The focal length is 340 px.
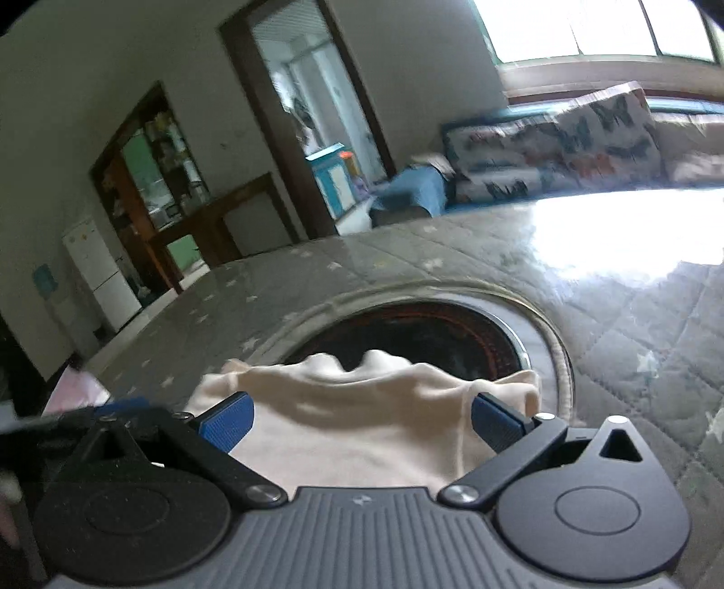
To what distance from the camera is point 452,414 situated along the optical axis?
6.93 inches

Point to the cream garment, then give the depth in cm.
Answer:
(362,408), 21.3 cm

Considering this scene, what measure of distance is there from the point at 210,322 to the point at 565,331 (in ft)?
1.55

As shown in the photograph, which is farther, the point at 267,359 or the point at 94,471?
the point at 267,359

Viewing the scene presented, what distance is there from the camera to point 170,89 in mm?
2088

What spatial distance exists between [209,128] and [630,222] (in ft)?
9.55

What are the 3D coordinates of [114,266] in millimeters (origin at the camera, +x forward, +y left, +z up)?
(3366, 3116, 601)

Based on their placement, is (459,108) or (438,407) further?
(459,108)

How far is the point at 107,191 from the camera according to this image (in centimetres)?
329.7

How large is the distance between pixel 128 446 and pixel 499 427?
117mm

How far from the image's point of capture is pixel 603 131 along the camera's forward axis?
1105 millimetres

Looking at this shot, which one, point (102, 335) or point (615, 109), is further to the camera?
point (102, 335)

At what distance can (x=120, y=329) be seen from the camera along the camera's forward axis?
11.227 ft

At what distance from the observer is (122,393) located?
1.346 feet

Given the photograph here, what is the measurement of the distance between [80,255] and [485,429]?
14.768ft

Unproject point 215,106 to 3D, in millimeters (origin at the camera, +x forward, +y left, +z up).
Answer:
(2120, 1169, 1654)

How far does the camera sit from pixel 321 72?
3.43 m

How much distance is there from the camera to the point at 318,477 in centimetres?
17.7

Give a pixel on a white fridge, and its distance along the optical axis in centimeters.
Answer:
(101, 272), 320.9 centimeters
